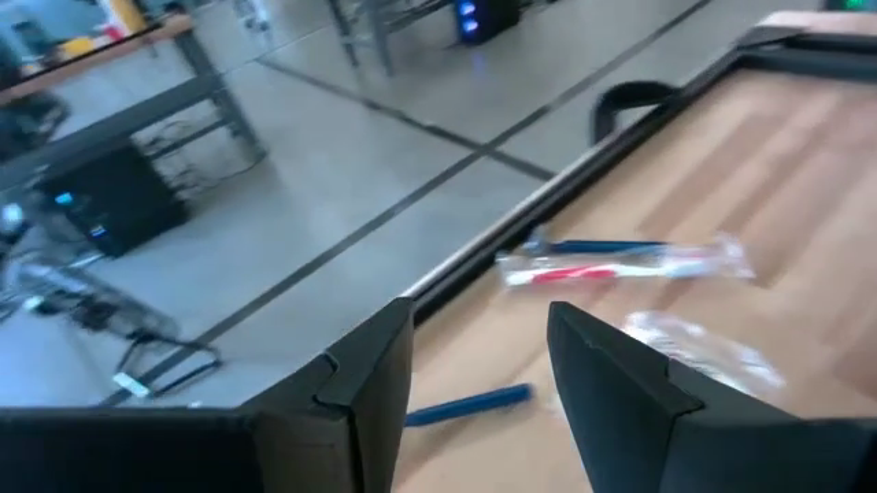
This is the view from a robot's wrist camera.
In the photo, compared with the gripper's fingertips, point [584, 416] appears lower.
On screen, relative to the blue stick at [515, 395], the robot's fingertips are higher.
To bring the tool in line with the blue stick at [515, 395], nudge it right.
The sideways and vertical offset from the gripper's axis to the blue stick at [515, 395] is 0.04 m right and 0.15 m down.
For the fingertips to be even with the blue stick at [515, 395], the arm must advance 0.16 m.
